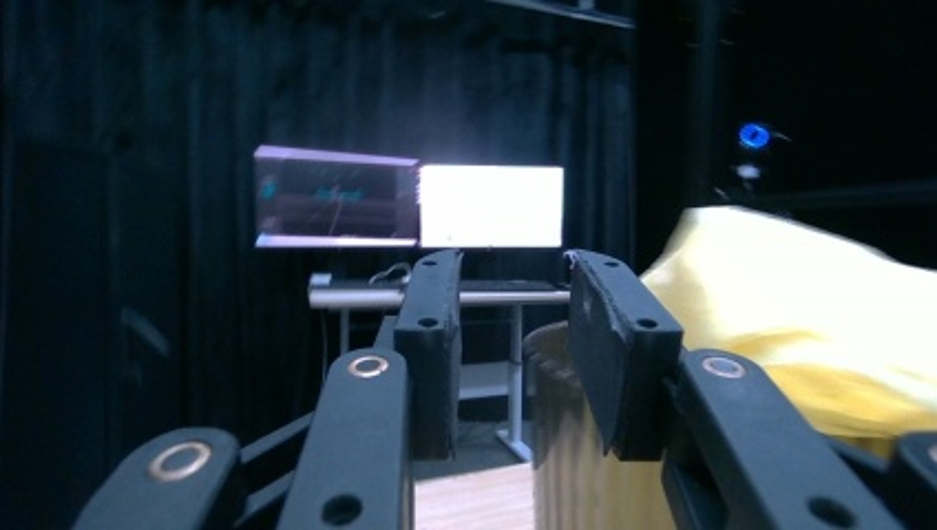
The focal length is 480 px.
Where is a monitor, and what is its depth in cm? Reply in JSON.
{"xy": [489, 204], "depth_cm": 195.0}
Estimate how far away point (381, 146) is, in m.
2.074
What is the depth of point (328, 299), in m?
1.517
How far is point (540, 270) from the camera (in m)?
2.254
